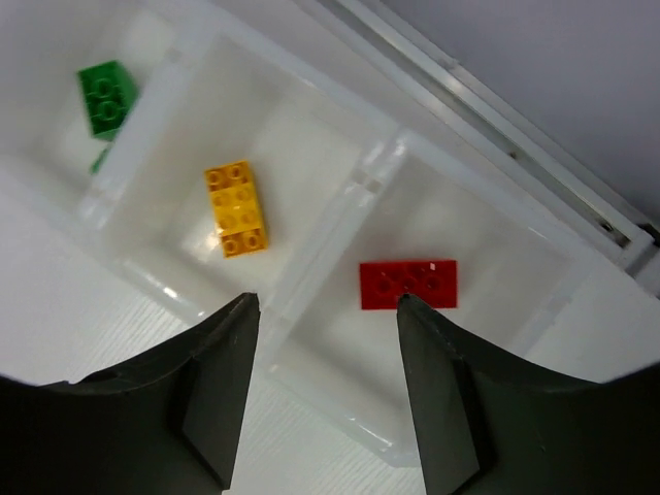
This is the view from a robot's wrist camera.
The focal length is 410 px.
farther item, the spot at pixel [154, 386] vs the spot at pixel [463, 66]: The spot at pixel [463, 66].
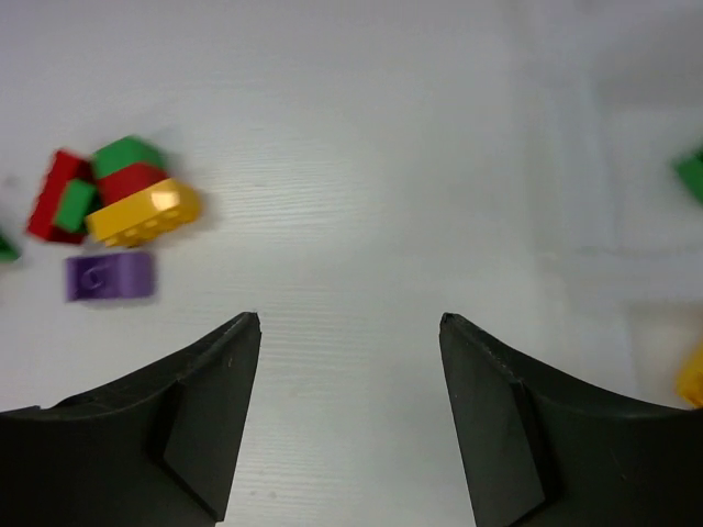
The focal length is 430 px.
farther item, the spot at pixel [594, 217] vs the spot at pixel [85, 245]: The spot at pixel [85, 245].
